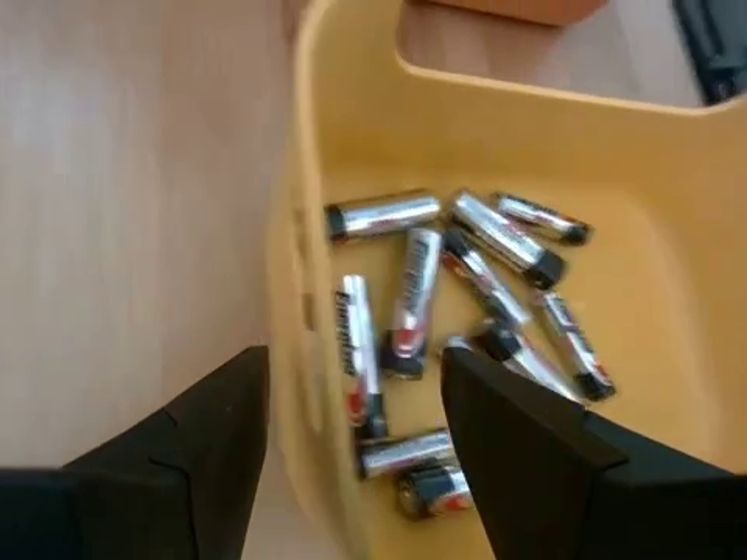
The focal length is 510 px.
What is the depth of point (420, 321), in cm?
17.1
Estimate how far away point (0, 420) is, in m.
0.132
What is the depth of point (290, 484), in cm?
15.2
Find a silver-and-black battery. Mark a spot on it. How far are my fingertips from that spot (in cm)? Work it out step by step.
Where the fingertips would meet: pixel (361, 373), depth: about 11.0 cm
Silver-and-black battery: pixel (406, 339), depth: about 16.9 cm
Ahead = object depth - fingertip depth = 16.9 - 11.0 = 5.9 cm
Right of the fingertips: about 2.1 cm
Down from the fingertips: about -0.1 cm
Total distance = sqrt(ahead^2 + right^2 + down^2) = sqrt(5.9^2 + 2.1^2 + (-0.1)^2) = 6.3 cm
